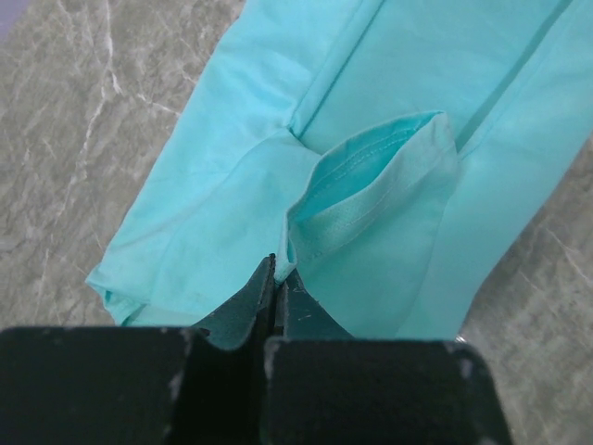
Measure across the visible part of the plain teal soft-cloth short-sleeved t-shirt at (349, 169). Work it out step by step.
Actual size ≈ 31.0 cm
Endpoints: (153, 169), (566, 169)
Apparent size = 566 - 153 = 413 px
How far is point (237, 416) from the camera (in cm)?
6.1
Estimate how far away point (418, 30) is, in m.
0.27
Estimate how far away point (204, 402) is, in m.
0.04
